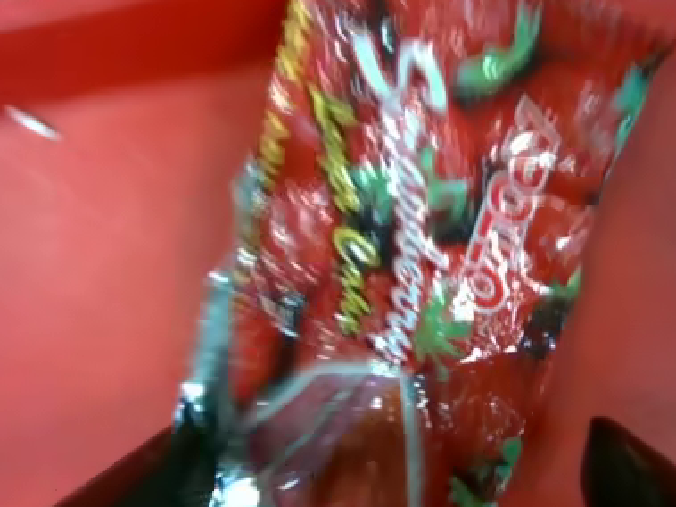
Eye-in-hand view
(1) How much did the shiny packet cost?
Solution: Can't tell from the photo.
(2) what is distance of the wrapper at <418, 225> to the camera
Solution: 3.6 inches
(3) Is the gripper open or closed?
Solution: The gripper looks open, with its dark fingers apart.
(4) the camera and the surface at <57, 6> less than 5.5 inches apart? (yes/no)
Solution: yes
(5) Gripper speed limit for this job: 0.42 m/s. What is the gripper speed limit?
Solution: 0.42 m/s
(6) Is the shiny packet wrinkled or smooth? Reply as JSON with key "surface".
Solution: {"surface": "wrinkled"}
